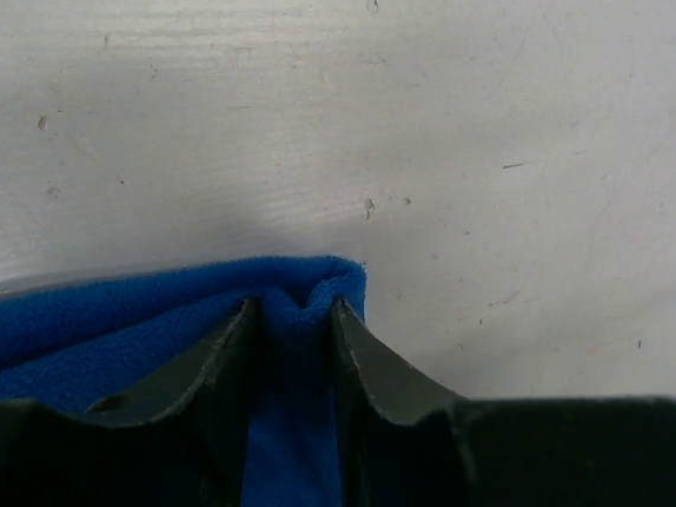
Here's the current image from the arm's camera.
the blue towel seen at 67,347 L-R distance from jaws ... left 2.4 inches
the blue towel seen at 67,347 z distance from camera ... 4.9 inches
